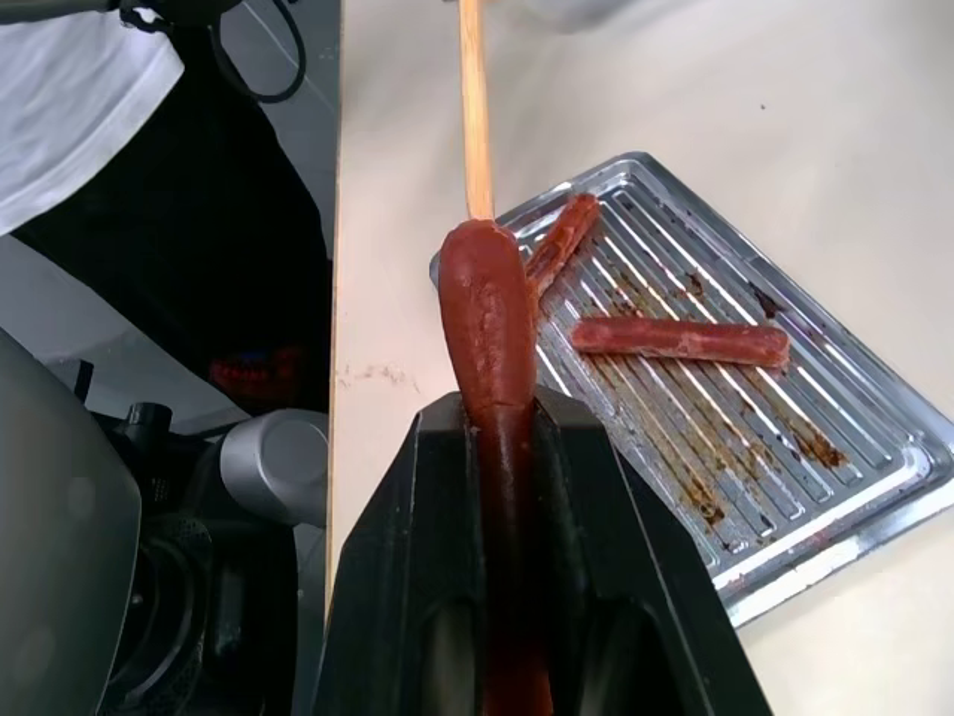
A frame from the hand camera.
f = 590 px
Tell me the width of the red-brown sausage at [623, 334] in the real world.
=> 15 mm
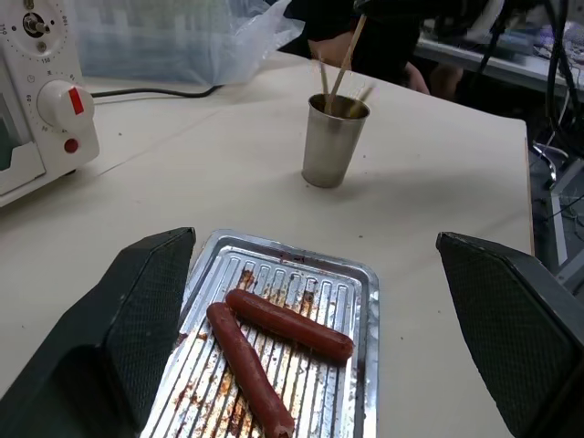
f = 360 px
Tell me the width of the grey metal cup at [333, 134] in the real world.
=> 51 mm
